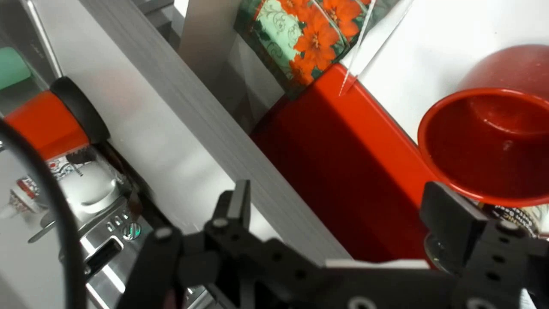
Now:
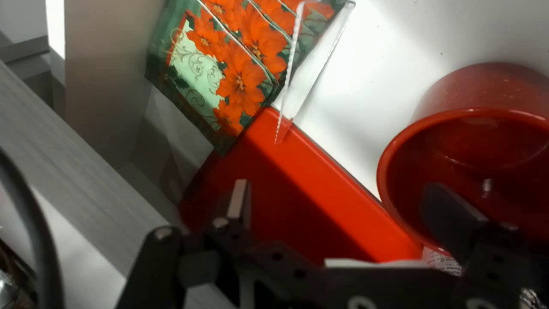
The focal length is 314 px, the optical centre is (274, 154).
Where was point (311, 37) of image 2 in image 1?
[382, 8]
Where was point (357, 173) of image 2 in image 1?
[405, 123]
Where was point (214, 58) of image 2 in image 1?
[296, 18]
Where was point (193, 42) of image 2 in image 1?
[279, 2]
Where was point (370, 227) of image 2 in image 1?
[411, 172]
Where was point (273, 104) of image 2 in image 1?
[342, 62]
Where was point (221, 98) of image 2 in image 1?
[297, 52]
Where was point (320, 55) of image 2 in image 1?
[389, 24]
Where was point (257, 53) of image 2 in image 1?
[334, 17]
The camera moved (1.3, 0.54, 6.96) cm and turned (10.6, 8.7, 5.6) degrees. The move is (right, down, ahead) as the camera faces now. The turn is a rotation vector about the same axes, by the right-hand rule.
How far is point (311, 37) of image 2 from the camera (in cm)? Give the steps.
Same point in image 1: (382, 8)
Lens distortion: small
Without the rotation = (382, 8) rotated by (-10.6, -8.7, -5.6) degrees = (315, 71)
Shift in y = 71 − 37 = 34 px
Pixels from centre = 71 − 154 = -83 px
Depth = (focal length × move down − pixels from centre × move ahead) ÷ shift = (314 × 0.54 − (-83) × 6.96) ÷ 34 = (169.56 − (-577.68)) ÷ 34 = 747.24 ÷ 34 = 22.0 cm
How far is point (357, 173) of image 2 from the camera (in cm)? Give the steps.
Same point in image 1: (405, 123)
Lens distortion: small
Without the rotation = (405, 123) rotated by (-10.6, -8.7, -5.6) degrees = (351, 172)
Shift in x = 351 − 357 = -6 px, too small to triangulate
Estimated depth ≈ 27.5 cm
